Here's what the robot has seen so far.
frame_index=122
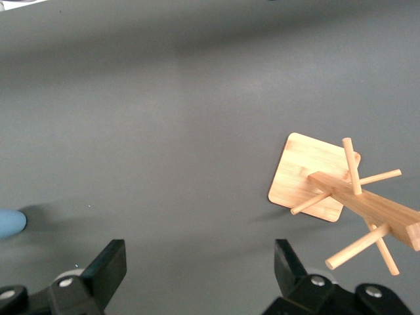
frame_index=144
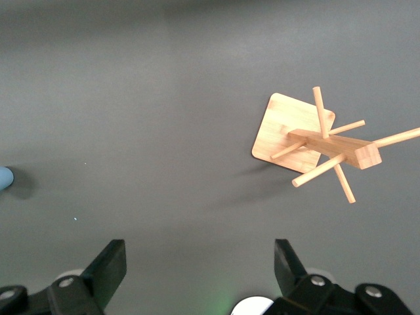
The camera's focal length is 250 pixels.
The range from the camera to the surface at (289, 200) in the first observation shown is 57.1 centimetres.
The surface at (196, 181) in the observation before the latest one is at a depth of 59.0 centimetres.
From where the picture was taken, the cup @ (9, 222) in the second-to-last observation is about 58.7 centimetres away.
